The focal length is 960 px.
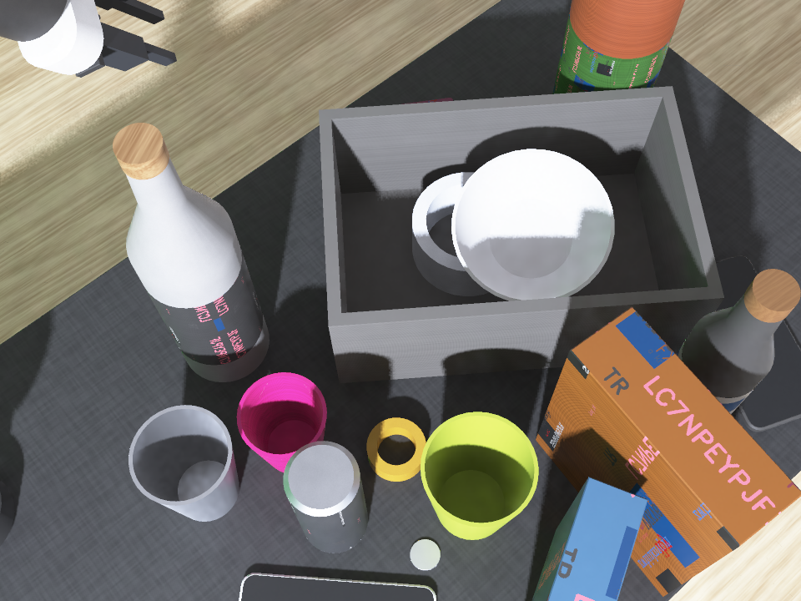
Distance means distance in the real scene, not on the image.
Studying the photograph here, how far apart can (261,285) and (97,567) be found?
0.275 metres

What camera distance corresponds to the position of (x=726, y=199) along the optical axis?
0.901 metres

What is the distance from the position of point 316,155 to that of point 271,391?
273 millimetres

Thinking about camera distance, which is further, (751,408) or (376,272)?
(376,272)

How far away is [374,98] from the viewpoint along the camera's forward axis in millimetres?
957

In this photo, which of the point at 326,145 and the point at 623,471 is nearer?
the point at 623,471

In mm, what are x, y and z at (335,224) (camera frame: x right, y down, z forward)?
(-51, -60, 755)

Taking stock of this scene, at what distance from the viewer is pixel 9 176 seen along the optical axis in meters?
1.647

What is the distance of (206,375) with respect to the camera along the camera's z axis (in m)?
0.817

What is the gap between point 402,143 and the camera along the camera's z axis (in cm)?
83.8

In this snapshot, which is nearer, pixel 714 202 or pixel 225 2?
pixel 714 202

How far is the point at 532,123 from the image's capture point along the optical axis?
2.709 feet

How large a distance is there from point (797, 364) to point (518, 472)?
277mm

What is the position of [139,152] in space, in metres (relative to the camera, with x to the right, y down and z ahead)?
(-0.155, -0.088, 0.569)

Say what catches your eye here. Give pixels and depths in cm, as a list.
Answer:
- box (661, 450): 59.5 cm

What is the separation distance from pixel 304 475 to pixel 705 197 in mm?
483

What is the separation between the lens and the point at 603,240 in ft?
2.559

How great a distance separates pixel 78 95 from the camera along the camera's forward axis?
1721 millimetres
